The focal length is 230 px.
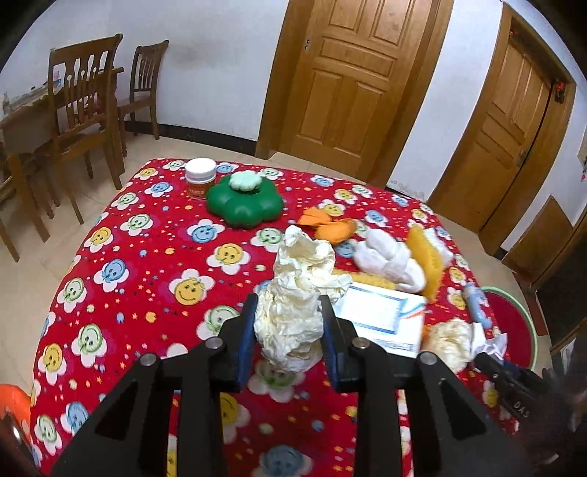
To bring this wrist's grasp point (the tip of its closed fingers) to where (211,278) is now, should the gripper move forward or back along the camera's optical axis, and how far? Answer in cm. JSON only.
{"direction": "forward", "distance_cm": 6.6}

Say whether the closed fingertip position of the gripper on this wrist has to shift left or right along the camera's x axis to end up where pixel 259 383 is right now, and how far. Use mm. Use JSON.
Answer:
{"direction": "left", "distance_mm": 23}

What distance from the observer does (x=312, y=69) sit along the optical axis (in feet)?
4.136

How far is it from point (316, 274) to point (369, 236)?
150 millimetres

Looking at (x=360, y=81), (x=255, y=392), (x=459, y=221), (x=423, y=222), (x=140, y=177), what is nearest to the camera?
(x=255, y=392)

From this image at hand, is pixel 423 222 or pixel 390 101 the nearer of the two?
pixel 423 222

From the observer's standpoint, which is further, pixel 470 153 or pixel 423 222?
pixel 470 153

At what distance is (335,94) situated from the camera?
1.347m

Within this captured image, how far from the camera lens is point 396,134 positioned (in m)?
1.248

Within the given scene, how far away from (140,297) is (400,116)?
5.328ft

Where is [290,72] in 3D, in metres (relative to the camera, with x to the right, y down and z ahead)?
(-0.008, -1.189, 1.250)

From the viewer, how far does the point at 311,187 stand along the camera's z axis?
342mm

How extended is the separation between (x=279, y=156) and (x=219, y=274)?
5.467 feet

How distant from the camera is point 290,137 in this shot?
1.659 m

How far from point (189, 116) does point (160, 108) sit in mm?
351

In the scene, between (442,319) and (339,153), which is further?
(339,153)

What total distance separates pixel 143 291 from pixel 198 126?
5.936ft

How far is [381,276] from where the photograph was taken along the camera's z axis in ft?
0.729

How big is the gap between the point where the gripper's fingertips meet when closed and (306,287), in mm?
29

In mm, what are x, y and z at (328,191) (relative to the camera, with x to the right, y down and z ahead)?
(58, -80, 345)

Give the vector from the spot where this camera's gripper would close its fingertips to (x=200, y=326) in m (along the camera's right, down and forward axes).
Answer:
(-0.072, 0.032, 0.030)

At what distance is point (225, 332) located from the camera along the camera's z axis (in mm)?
83

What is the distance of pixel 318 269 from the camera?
120 millimetres

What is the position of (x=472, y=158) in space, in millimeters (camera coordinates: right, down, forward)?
(1469, -680, 1289)

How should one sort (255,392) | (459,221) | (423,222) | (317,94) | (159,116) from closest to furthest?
(255,392), (423,222), (317,94), (159,116), (459,221)

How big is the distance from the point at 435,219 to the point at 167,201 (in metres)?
0.468

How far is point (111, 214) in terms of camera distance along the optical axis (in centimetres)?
21.7
